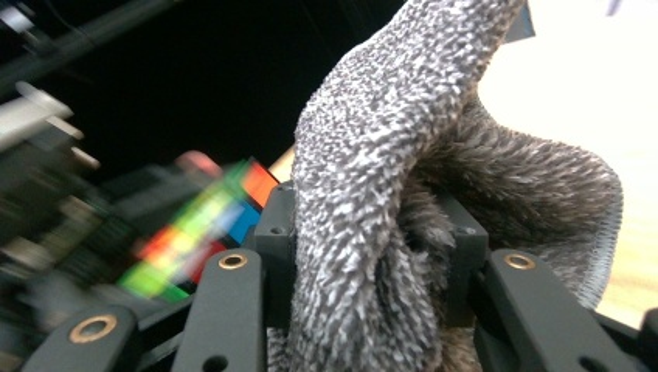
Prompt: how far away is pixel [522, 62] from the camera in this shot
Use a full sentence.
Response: The estimated depth of pixel [522, 62] from the camera is 41 cm.

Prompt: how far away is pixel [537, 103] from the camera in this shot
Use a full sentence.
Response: The estimated depth of pixel [537, 103] from the camera is 33 cm.

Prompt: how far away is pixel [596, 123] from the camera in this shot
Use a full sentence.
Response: The estimated depth of pixel [596, 123] from the camera is 27 cm.

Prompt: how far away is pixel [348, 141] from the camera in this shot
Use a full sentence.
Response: The estimated depth of pixel [348, 141] from the camera is 8 cm.

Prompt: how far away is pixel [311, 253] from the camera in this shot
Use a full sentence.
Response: The estimated depth of pixel [311, 253] from the camera is 7 cm.

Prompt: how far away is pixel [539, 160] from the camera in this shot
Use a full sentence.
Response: The estimated depth of pixel [539, 160] from the camera is 9 cm.

